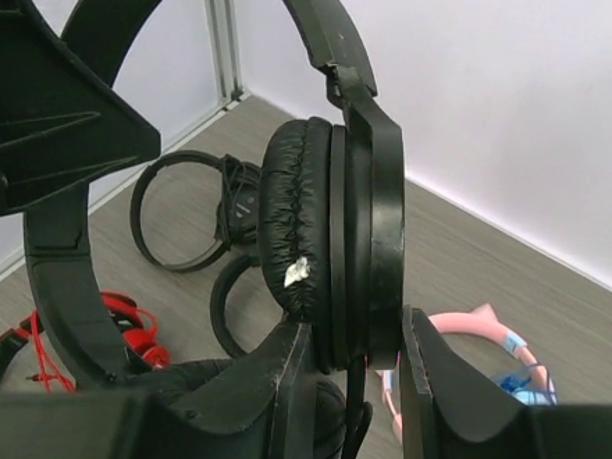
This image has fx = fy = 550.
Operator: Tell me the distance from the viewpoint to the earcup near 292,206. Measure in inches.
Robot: About 5.1 in
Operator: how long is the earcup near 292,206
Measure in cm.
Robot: About 5.1 cm
